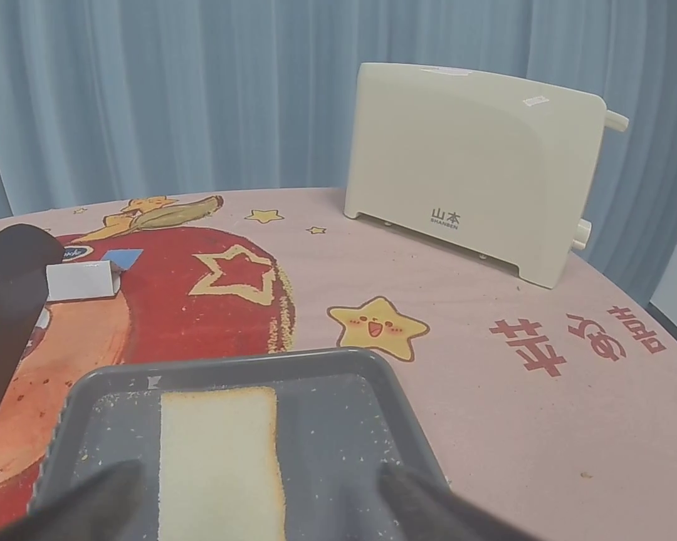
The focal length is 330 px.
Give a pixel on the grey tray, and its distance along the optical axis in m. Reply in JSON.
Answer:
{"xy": [340, 438], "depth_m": 0.129}

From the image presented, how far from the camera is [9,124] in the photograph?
0.571 meters

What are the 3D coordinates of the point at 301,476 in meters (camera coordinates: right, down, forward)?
(-0.012, 0.080, 0.112)

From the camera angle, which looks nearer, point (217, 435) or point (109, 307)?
point (217, 435)

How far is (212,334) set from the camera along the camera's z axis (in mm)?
179

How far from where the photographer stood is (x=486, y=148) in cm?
25.7

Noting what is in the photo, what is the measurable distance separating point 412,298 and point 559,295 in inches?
5.67

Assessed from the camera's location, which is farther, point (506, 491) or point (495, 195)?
point (495, 195)

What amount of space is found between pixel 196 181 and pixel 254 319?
771 mm

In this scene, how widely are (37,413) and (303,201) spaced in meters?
0.343

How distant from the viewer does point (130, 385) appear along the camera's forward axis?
0.426 ft

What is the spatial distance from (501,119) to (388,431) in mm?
242

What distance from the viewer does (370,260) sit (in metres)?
0.278

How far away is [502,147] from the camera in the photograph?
0.819 ft

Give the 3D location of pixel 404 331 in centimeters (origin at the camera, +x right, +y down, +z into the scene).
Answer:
(4.1, 3.7, 20.1)

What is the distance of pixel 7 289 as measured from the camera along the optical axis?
0.132 m

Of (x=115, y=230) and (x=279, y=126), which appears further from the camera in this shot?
(x=279, y=126)

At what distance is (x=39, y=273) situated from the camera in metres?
0.167
